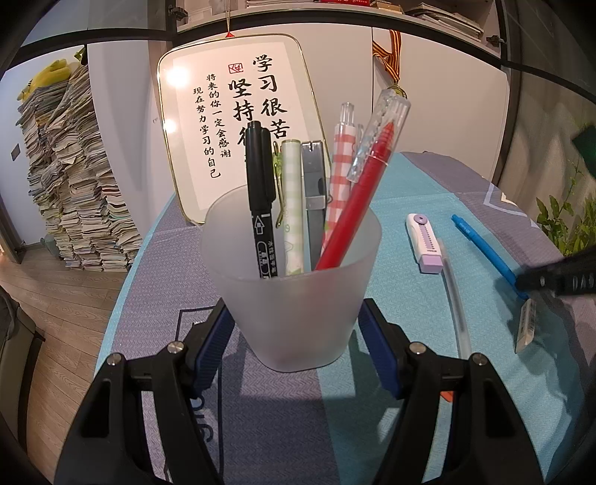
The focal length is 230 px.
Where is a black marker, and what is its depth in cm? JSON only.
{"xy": [259, 160], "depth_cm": 9.5}
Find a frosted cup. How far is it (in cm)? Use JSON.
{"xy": [297, 322], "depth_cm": 8.2}
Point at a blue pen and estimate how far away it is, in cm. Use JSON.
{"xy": [479, 241], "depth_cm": 19.8}
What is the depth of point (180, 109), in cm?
20.7
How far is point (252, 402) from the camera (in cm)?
11.1
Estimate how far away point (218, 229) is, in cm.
10.3
